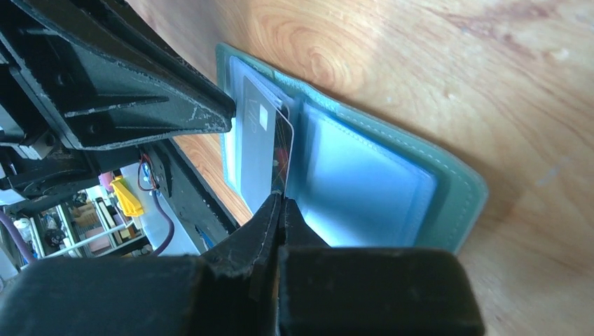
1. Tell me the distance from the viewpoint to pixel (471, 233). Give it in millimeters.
97 millimeters.
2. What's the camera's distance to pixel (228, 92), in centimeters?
18.1 centimeters.
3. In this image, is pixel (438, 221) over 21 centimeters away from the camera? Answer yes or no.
No.
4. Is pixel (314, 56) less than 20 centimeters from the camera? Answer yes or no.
Yes.
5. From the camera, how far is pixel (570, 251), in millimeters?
77 millimeters.
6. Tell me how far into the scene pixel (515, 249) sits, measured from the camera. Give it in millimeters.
88 millimeters.
